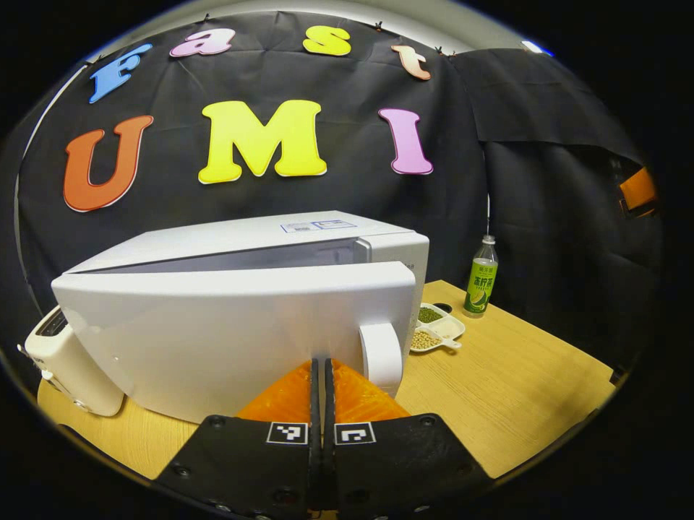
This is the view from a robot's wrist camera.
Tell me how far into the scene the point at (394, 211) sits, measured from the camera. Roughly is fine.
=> Its depth is about 0.72 m.
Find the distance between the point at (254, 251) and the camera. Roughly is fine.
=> Around 0.19 m.
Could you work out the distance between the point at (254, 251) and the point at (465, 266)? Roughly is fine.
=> 0.91 m or so.
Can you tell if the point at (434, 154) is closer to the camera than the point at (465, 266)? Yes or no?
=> Yes.
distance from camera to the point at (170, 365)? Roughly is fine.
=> It's roughly 0.12 m from the lens.
